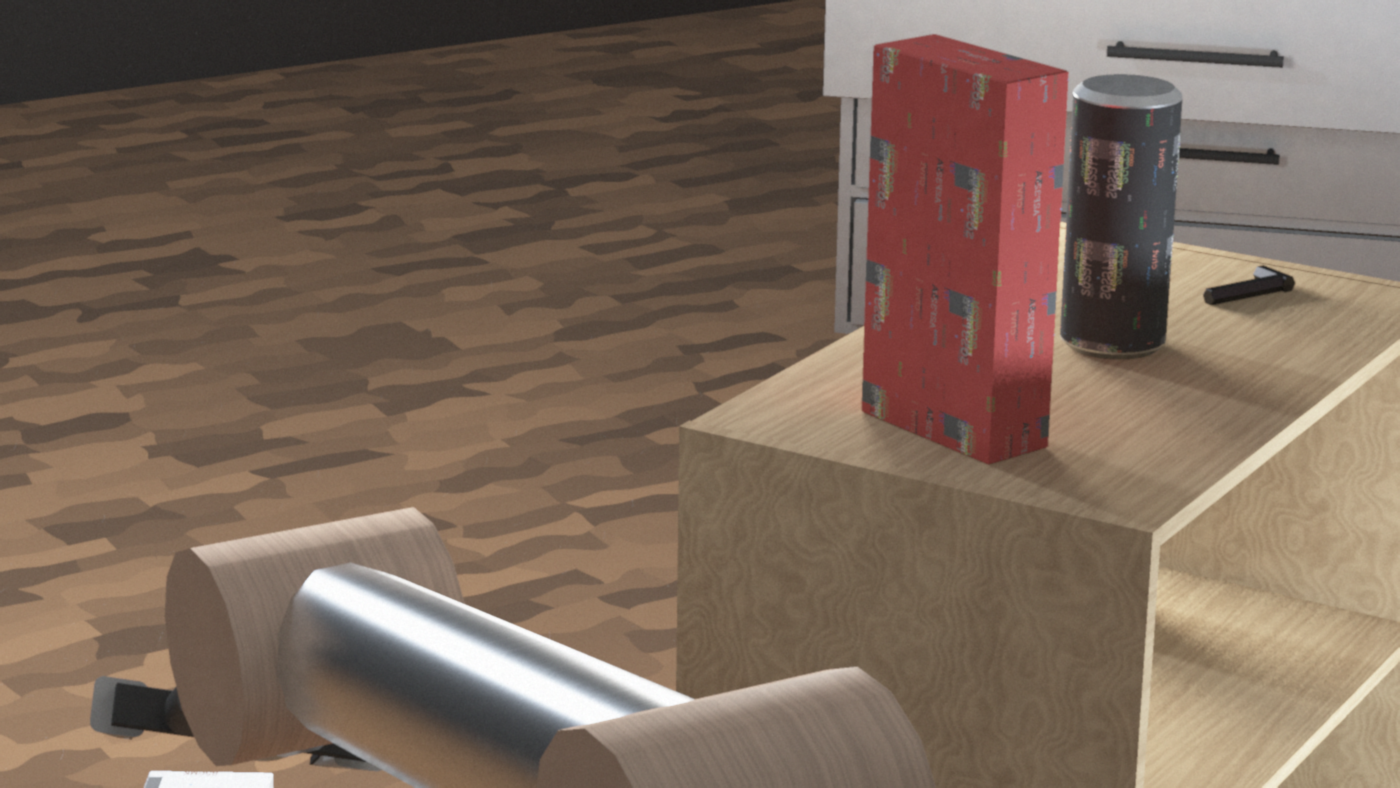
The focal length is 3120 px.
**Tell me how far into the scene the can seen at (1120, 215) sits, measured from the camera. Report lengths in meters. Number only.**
1.52

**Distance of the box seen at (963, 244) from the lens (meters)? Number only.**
1.39

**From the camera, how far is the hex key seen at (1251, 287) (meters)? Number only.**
1.64

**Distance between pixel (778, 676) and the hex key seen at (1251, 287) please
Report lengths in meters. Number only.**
0.36

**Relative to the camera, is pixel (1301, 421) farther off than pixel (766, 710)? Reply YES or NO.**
YES

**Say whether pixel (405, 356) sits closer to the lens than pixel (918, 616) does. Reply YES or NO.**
NO

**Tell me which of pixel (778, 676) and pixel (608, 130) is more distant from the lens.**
pixel (608, 130)

